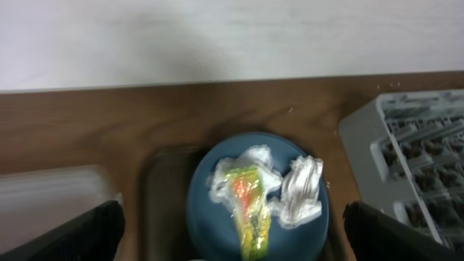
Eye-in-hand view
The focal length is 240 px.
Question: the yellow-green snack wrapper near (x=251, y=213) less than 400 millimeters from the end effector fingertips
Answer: Yes

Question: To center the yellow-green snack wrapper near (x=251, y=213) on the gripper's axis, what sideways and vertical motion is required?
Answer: 27 millimeters to the right, then 183 millimeters down

